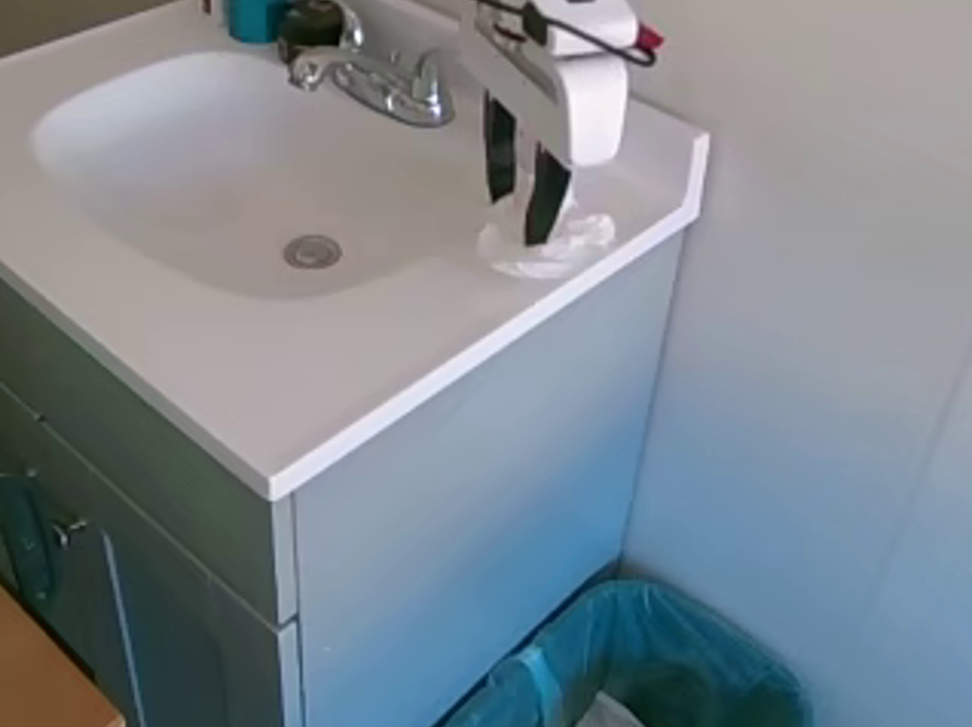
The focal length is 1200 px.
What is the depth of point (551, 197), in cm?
87.2
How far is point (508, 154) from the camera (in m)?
0.943
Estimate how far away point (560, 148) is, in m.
0.805
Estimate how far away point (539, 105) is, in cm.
82.7
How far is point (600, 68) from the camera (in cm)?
78.0
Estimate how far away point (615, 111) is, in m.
0.792
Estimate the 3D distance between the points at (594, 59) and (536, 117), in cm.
7.1
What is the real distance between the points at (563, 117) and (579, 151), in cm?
2.6
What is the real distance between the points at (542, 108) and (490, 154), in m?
0.124
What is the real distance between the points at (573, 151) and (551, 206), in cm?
9.1
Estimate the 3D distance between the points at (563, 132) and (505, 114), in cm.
13.7
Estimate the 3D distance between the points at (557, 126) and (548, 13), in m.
0.077
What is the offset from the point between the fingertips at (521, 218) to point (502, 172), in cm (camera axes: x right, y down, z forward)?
-1.3, -3.7, 1.5
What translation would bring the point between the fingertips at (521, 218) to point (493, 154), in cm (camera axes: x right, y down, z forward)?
-2.1, -5.0, 0.3
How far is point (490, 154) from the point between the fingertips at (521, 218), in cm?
5.6
